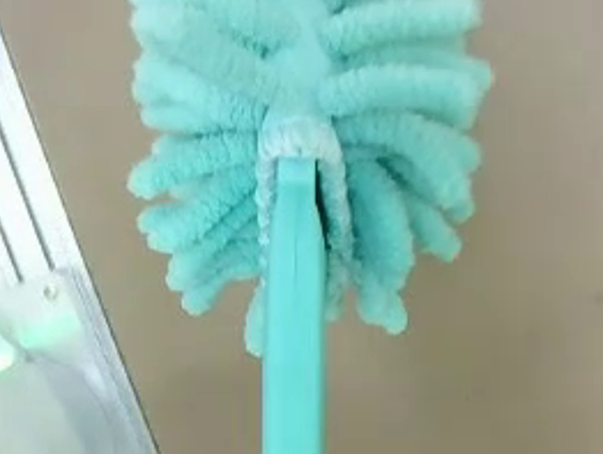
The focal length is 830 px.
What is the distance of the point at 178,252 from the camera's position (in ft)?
0.47

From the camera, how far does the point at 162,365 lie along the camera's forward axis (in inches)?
18.16

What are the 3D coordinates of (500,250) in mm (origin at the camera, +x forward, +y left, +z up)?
(416, -102, -10)

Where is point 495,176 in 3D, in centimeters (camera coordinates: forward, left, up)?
(40.9, -9.7, 2.7)

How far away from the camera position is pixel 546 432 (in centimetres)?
43.3

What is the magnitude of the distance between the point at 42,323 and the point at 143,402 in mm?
188

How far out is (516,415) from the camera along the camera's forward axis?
43.4 cm

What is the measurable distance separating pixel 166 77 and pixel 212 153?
0.58 inches

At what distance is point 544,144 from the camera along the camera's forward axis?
15.77 inches

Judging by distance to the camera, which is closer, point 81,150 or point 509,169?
point 509,169

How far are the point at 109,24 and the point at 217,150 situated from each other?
0.31 metres

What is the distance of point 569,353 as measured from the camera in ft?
1.39

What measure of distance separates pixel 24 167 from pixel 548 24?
15.51 inches

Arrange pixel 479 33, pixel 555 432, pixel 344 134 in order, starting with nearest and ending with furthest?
1. pixel 344 134
2. pixel 479 33
3. pixel 555 432

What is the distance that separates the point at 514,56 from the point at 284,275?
0.30 meters

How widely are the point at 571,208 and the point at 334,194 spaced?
304mm

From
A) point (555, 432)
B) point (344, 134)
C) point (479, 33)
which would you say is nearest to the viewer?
point (344, 134)

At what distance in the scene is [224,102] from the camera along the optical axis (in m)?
0.13

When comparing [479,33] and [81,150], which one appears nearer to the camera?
[479,33]

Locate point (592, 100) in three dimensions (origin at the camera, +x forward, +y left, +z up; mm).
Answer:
(392, -143, 65)

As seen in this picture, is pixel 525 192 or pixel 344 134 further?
pixel 525 192

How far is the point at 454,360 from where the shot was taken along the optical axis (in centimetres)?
43.4

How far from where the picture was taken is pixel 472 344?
1.411 ft
